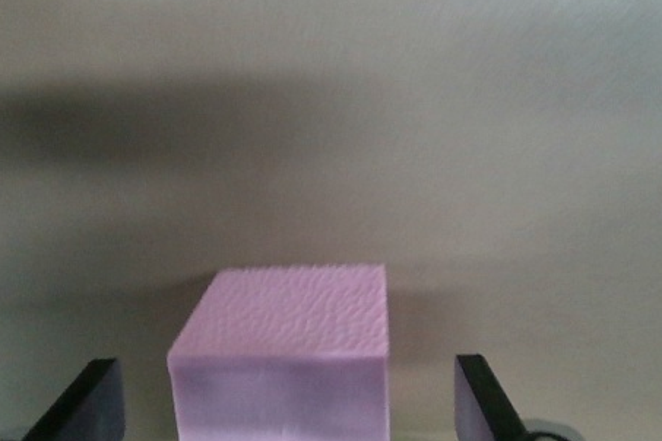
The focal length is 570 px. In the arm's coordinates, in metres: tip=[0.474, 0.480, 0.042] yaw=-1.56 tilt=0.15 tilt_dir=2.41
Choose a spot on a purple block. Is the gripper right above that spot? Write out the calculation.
Purple block: pixel (276, 359)
Where the gripper would land: (290, 364)
Error right in the image ~ 0.000 m
Error up in the image ~ 0.015 m
Image right, in the arm's axes = (cos(yaw), sin(yaw)) = (cos(-1.56), sin(-1.56)) = (0.011, -1.000)
Image up, in the arm's axes = (-sin(yaw), cos(yaw)) = (1.000, 0.011)
Move = error right * image right + error up * image up = 0.000 * (0.011, -1.000) + 0.015 * (1.000, 0.011) = (0.015, 0.000) m
Target = tip + move = (0.474, 0.480) + (0.015, 0.000) = (0.489, 0.480) m
Length of the move = sqrt(0.015**2 + 0.000**2) = 0.015 m
Lined up (within 0.02 m)? 0.015 < 0.02, so yes
